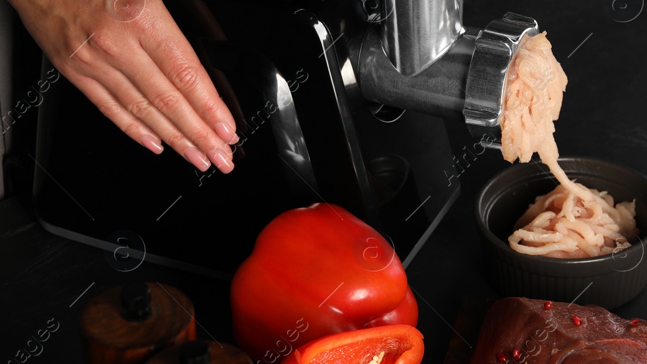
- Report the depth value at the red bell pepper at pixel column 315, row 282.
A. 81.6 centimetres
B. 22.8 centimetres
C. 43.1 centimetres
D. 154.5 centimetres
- A. 81.6 centimetres
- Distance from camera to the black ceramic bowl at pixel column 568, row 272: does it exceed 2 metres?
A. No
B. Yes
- A. No
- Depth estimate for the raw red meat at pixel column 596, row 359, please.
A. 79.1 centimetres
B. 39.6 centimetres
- A. 79.1 centimetres
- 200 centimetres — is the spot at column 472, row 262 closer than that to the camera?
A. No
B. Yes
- B. Yes
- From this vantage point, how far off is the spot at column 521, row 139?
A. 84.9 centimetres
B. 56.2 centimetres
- A. 84.9 centimetres
